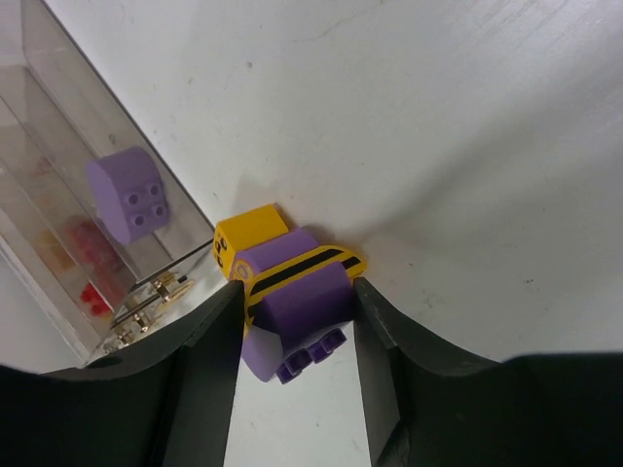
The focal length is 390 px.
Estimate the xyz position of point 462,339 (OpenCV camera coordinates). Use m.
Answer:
(0.067, 0.046, 0.173)

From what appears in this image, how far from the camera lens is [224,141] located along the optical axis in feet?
0.687

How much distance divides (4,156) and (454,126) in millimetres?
305

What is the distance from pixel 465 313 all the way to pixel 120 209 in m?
0.216

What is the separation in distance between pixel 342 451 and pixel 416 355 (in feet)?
0.844

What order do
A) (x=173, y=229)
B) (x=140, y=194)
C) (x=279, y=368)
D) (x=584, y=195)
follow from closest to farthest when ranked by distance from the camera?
(x=584, y=195), (x=279, y=368), (x=140, y=194), (x=173, y=229)

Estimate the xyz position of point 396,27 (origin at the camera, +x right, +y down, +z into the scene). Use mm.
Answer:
(28, -71, 130)

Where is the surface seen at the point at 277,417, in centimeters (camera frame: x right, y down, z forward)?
(-3.1, 15.7, 33.1)

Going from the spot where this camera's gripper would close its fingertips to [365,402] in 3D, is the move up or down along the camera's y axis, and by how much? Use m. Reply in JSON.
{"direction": "down", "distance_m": 0.032}

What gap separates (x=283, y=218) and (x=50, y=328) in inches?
34.48

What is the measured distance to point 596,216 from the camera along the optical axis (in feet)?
0.392

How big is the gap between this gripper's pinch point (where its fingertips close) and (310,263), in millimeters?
12

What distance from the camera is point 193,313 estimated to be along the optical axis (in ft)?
0.347

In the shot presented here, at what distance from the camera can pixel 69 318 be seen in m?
0.451

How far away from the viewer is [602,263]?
0.124m

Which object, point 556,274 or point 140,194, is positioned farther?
point 140,194

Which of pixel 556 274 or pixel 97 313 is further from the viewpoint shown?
pixel 97 313

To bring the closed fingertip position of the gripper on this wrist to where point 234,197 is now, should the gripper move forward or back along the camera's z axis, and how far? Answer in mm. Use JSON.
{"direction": "forward", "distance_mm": 78}

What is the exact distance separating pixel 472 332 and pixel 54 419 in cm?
16.0

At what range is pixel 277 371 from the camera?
14.0 cm

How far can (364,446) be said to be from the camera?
0.872 ft

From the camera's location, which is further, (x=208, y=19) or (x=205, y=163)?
(x=205, y=163)

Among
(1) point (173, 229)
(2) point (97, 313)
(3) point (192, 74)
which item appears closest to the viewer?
(3) point (192, 74)

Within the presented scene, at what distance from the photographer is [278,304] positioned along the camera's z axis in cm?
13.5

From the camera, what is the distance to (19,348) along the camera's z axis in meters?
0.797

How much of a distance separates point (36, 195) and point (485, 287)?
29.7cm

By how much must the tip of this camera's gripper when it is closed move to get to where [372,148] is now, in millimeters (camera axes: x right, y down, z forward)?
(29, -55, 7)
